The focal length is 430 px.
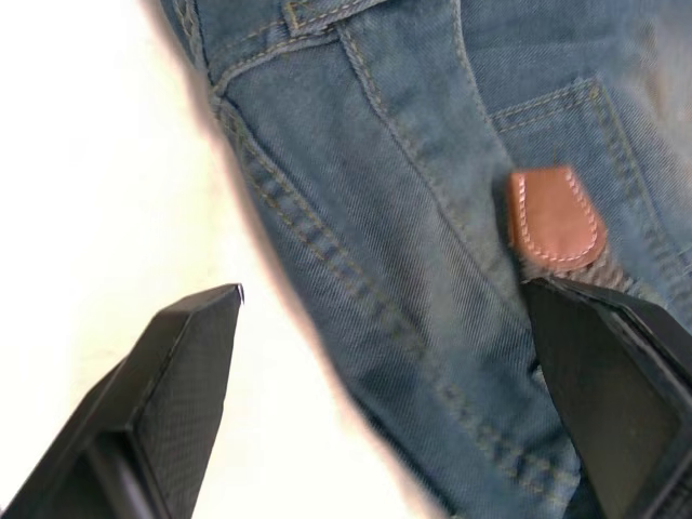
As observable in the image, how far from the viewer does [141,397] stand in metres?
0.059

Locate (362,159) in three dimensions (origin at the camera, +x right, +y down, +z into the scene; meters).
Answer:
(0.005, -0.031, 0.137)

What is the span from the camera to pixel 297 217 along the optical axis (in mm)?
132

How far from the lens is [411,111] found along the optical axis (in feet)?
0.464

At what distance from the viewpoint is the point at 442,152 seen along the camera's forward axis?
0.139 m

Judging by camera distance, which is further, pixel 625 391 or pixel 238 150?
pixel 238 150

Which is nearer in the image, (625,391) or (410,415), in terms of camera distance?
(625,391)

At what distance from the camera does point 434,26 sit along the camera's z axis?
154mm

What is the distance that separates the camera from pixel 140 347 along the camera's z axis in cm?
6.7

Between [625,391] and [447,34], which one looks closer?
[625,391]

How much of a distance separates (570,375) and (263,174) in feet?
0.323

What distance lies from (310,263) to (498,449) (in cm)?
8.2

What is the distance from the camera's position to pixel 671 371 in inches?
2.38

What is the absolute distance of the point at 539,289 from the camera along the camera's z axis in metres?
0.095

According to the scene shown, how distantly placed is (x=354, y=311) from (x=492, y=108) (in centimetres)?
9.2

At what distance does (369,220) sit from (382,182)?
0.043ft

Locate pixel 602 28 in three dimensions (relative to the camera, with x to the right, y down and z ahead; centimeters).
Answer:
(10.8, -9.5, 17.5)

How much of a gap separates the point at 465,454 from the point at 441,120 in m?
0.109

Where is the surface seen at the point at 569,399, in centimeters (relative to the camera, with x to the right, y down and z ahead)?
(4.4, 2.9, 8.3)

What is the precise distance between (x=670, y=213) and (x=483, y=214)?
0.086 meters

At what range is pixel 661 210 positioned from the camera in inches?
6.34
